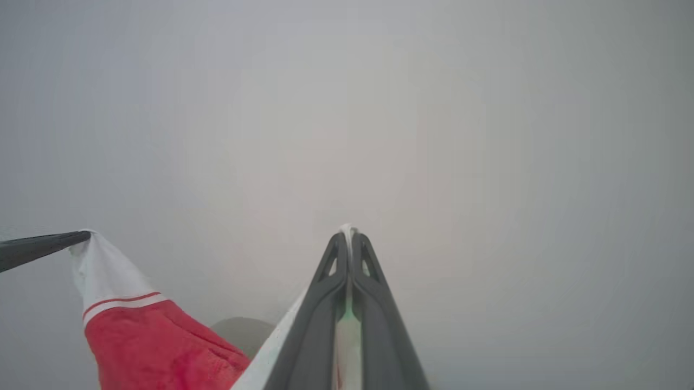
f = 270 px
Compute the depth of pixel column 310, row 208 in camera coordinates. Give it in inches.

around 24 in

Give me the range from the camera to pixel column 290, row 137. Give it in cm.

around 59 cm

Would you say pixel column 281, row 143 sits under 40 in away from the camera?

yes

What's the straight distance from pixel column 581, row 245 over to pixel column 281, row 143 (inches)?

around 23 in

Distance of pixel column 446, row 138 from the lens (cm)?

around 48 cm

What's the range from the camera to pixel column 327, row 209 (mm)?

around 593 mm

